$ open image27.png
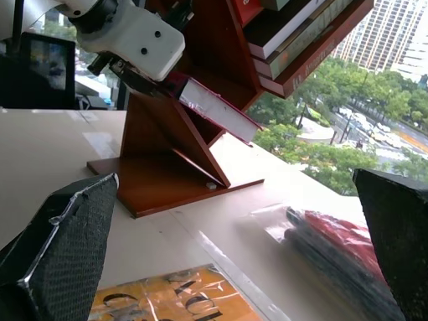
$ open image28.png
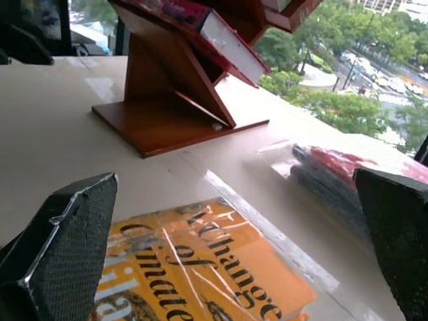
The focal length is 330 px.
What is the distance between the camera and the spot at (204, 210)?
13.9 in
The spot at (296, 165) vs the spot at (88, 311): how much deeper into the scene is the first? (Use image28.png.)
16.4 in
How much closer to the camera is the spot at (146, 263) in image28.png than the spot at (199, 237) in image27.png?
7.0 in
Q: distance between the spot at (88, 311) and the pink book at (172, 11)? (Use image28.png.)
13.5 in
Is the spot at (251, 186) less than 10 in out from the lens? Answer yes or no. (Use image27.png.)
no
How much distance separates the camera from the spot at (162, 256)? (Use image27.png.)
15.8 in
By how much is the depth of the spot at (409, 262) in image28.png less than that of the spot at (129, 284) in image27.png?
9.5 in
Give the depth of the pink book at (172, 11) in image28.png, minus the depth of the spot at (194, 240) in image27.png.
-3.5 in
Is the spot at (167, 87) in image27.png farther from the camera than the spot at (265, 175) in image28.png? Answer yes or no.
no
